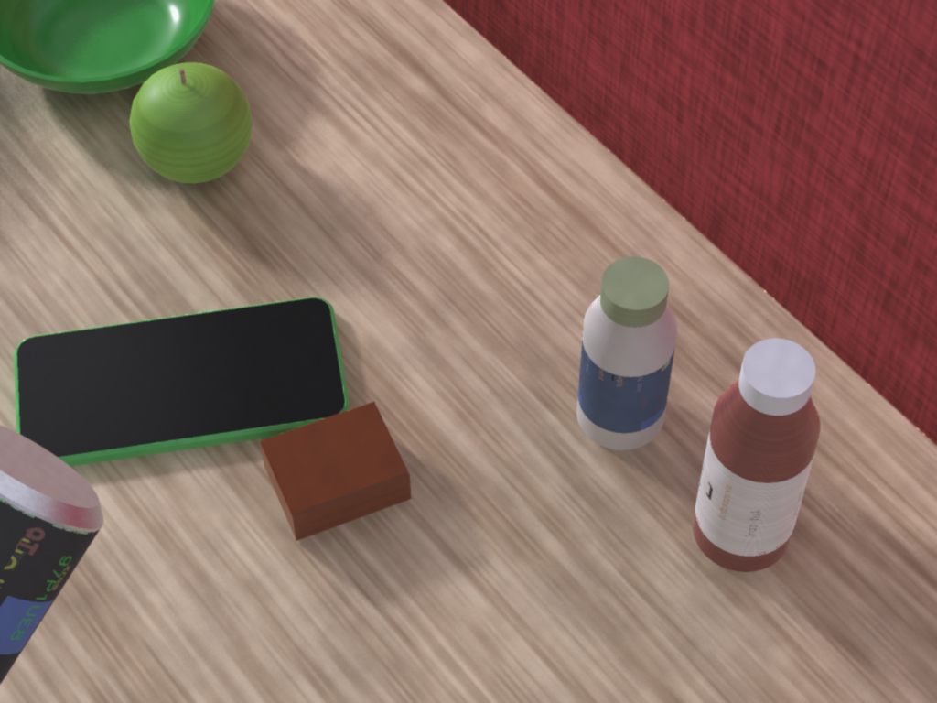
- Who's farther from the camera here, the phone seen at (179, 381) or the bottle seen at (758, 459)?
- The phone
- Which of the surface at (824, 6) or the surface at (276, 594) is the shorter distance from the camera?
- The surface at (276, 594)
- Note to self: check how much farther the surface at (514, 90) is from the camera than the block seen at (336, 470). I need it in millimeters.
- Approx. 174 millimeters
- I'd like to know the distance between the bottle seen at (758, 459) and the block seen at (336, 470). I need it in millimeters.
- Approx. 200 millimeters
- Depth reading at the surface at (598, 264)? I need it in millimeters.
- Approx. 955 millimeters
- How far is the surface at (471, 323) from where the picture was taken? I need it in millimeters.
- Approx. 933 millimeters
